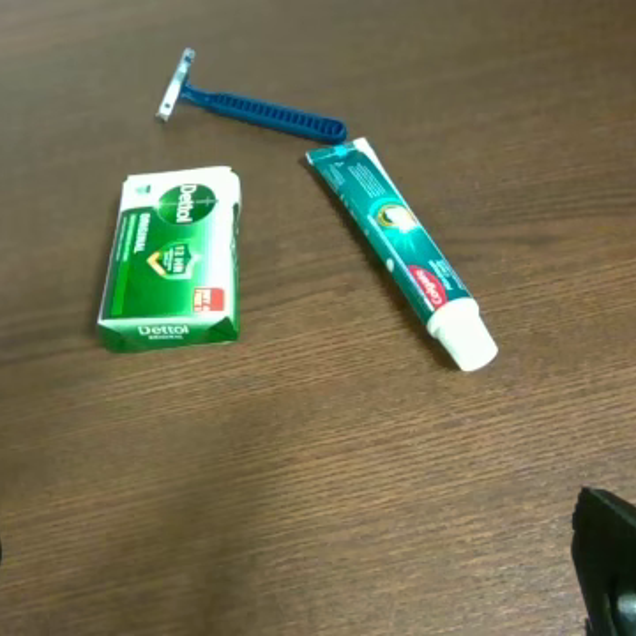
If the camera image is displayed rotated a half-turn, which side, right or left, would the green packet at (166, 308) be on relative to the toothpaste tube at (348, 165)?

right

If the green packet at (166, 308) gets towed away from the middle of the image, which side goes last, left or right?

right

